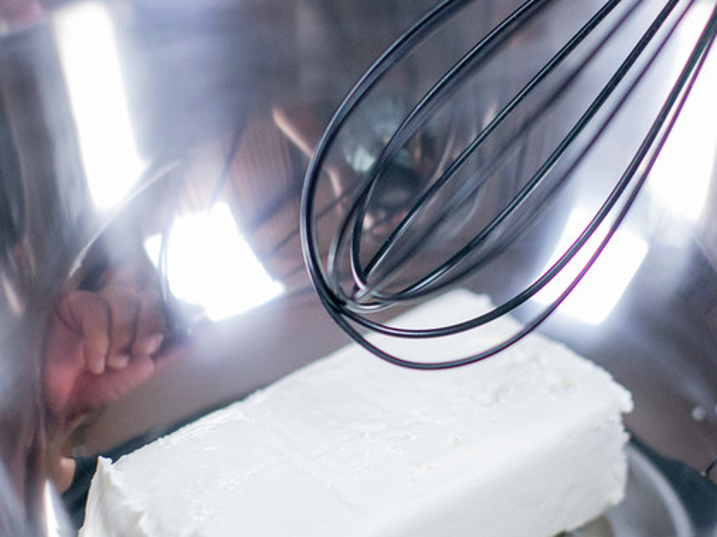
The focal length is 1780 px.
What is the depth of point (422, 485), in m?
0.33
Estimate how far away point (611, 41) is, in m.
0.39
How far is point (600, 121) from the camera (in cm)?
39.2
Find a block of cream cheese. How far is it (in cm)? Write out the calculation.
Position in the image: (367, 475)
Edge pixels: (82, 534), (627, 411)
Apparent span = sqrt((627 - 82)^2 + (534 - 411)^2) = 559 px
Real span ≈ 10.5 cm
Depth = focal length * real span / apparent span = 1780 * 10.5 / 559 = 33.4 cm
